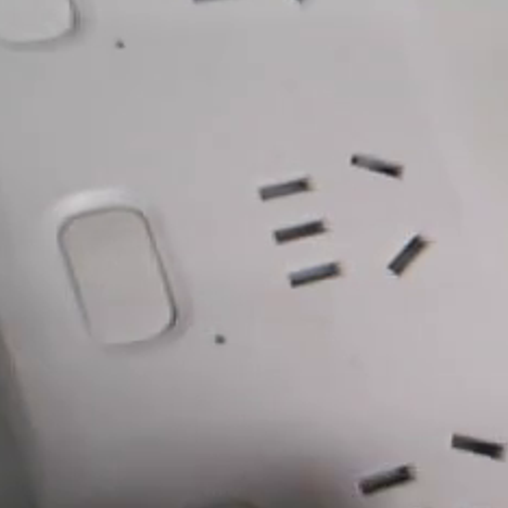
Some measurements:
Q: If the switches's image x-coordinate (increasing rightward) were mistakenly reported using the strip's, would the value be too small or too large?
1) too large
2) too small
A: 1
Q: A person stands across from the camera looking straight at it. To that person, is the strip on the right or left side of the switches?
1) right
2) left
A: 2
